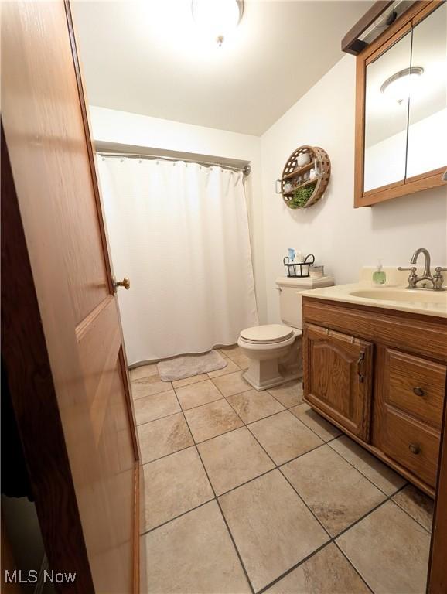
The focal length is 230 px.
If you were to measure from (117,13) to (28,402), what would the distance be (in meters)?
1.85

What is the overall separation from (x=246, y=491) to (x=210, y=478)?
0.58 feet

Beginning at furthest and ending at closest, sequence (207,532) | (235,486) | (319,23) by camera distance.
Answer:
1. (319,23)
2. (235,486)
3. (207,532)

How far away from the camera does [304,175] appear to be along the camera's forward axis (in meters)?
1.93

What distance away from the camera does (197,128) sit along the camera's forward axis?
2.14 metres

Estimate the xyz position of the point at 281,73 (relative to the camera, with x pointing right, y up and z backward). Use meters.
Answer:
(0.41, 1.58, -1.60)

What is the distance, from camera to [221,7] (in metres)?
1.12

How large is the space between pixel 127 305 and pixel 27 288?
2021 mm

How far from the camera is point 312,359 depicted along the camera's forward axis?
1340 millimetres

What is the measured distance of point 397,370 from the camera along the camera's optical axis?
909 millimetres

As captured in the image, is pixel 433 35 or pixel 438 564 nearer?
pixel 438 564

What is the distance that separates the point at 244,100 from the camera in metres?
1.84

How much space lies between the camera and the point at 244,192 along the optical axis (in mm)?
2490

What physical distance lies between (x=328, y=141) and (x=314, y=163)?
162mm

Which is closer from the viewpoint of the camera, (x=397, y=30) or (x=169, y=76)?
(x=397, y=30)

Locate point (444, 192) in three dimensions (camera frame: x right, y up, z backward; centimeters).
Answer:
(109, 52, -112)

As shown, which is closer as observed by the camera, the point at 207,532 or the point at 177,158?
the point at 207,532

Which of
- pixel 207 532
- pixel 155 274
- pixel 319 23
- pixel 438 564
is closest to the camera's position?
pixel 438 564

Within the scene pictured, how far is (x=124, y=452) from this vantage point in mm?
806

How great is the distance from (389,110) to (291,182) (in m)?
0.84

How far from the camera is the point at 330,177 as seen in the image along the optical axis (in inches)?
67.4

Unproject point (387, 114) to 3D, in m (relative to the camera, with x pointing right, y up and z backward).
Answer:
(0.92, 1.02, -1.27)

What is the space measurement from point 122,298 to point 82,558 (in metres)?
1.99
